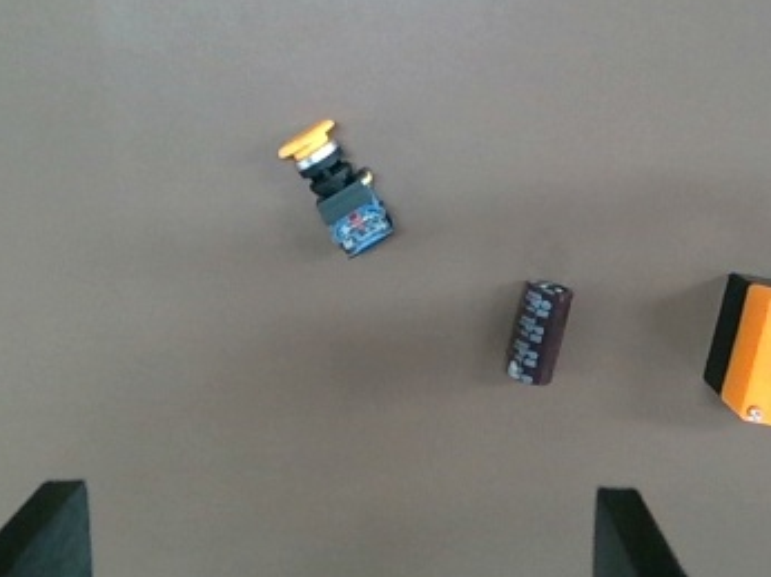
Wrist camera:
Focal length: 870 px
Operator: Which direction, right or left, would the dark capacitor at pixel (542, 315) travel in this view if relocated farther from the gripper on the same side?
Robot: Right.
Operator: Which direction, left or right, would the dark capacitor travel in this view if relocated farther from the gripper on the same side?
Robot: Right.
